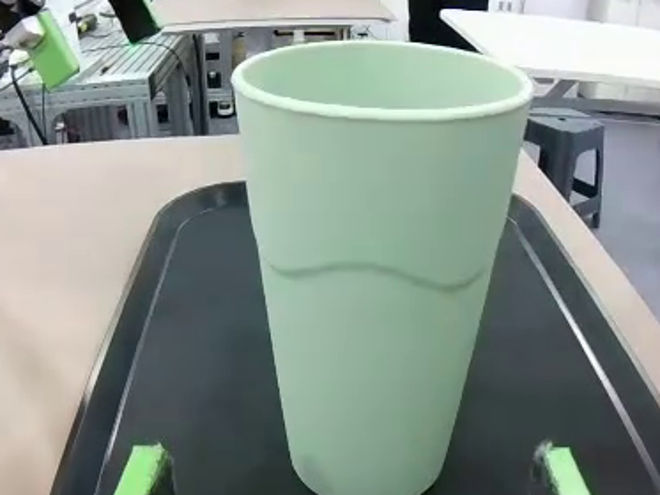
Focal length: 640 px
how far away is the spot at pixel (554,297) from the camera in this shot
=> 358 millimetres
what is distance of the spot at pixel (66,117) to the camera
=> 1637 millimetres
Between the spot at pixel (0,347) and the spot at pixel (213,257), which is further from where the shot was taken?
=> the spot at pixel (213,257)
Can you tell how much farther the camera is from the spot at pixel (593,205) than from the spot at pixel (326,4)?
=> 756 millimetres
